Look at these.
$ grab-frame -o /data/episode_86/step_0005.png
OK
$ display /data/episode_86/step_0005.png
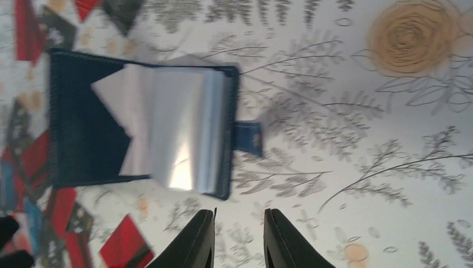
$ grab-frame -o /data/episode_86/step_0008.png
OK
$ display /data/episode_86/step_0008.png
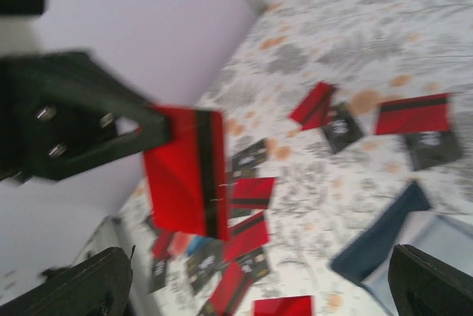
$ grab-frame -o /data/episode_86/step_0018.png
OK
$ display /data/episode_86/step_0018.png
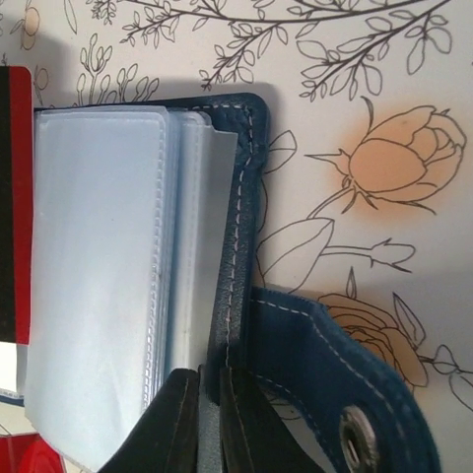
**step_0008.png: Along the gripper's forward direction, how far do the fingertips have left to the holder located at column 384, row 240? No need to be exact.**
Approximately 122 mm

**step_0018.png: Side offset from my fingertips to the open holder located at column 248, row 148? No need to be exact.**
Right by 6 mm

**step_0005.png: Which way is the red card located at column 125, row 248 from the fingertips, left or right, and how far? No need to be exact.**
Left by 127 mm

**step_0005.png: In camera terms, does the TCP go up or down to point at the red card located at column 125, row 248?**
Down

